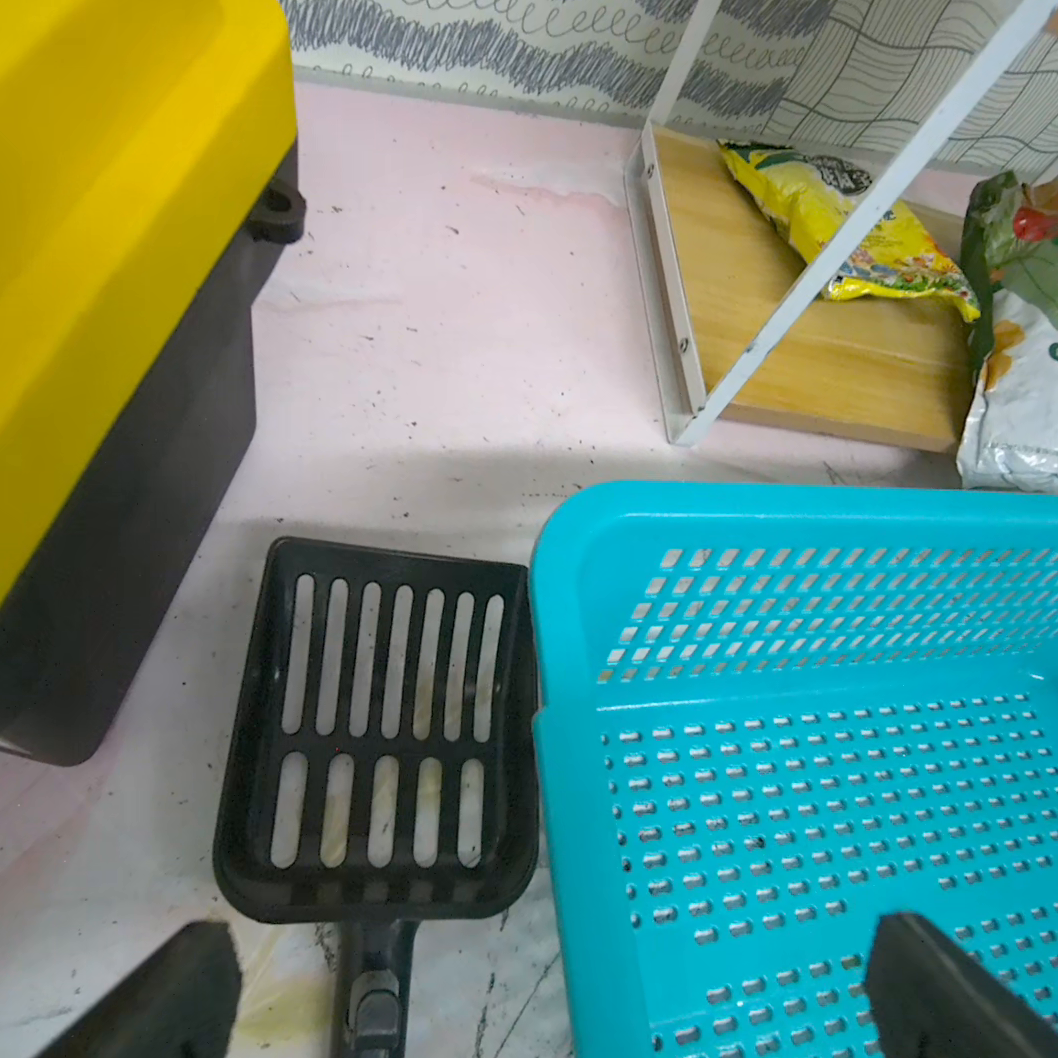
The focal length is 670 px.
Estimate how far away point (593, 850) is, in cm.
15.5
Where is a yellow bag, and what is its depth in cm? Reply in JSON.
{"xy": [802, 188], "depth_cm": 37.2}
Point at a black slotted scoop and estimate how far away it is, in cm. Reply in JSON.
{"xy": [382, 780], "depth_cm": 24.3}
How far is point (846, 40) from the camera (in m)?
0.49
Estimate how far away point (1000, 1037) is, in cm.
7.0
